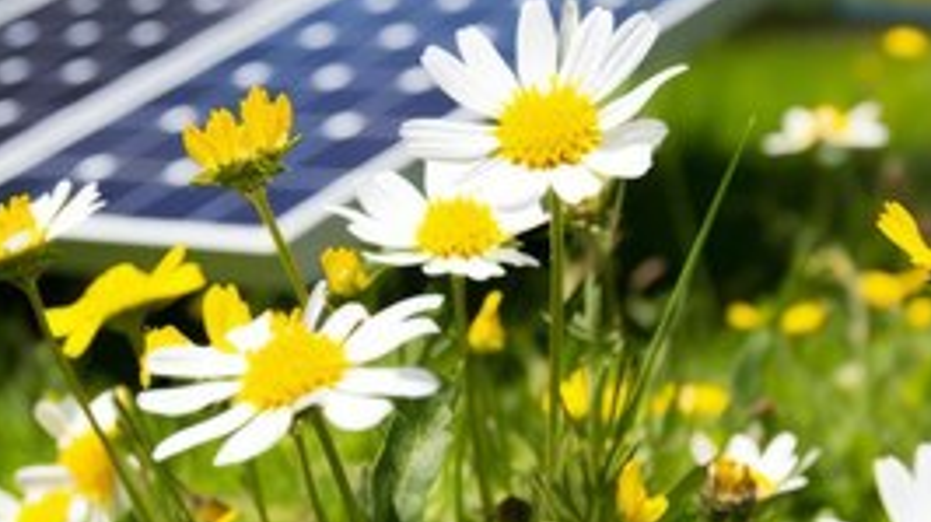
Actual length of the yellow wildflower at pixel (120, 299), please. Answer: 25 millimetres.
Estimate the real-world distance between the daisy flower at pixel (288, 376) and the green stem at pixel (547, 513). Answer: 61 millimetres.
Depth to the green stem at pixel (547, 513), please. Answer: 424 millimetres.
Work out how long the daisy flower at pixel (288, 376) is. Answer: 44 millimetres.
